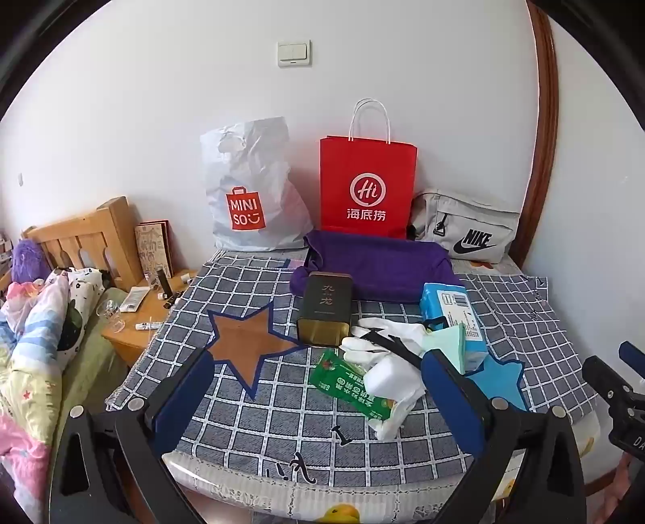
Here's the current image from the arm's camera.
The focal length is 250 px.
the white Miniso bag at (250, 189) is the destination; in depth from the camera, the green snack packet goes farther
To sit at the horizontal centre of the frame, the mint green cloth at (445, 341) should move left.
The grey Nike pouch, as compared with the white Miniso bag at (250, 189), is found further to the right in the image.
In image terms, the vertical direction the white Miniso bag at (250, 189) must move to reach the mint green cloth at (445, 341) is down.
